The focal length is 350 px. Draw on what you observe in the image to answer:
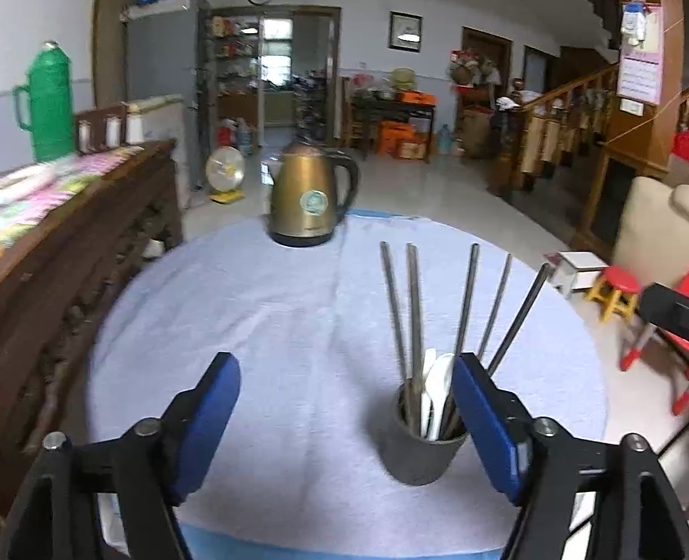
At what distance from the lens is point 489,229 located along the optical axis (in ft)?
8.187

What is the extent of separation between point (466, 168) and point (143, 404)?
4.516 metres

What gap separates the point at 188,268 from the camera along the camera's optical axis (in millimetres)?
661

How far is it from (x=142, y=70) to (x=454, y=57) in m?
4.199

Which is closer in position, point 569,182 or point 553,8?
point 569,182

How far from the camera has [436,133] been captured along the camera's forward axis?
4689 millimetres

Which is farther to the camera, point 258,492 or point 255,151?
point 255,151

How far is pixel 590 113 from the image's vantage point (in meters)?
2.748

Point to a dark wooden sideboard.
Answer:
(35, 264)

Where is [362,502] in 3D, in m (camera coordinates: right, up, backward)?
(0.019, -0.228, -0.300)

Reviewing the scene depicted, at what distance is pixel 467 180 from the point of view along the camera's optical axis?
362.4cm

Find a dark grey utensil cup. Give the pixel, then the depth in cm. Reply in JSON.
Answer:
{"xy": [420, 449], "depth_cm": 27.4}

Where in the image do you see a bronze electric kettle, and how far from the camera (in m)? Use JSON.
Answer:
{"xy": [310, 202], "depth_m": 0.712}

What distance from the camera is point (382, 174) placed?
3594 millimetres

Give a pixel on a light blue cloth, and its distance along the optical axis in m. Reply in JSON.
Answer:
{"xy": [288, 331], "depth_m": 0.524}

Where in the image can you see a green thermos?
(49,103)

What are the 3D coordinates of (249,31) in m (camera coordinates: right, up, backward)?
(-1.285, 3.331, -3.649)

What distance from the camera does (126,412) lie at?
0.360 metres

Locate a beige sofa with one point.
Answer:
(681, 247)

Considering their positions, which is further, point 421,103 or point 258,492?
point 421,103

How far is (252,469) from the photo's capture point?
12.79 inches

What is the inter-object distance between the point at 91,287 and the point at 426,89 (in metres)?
5.072

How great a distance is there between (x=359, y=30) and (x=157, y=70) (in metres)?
2.914
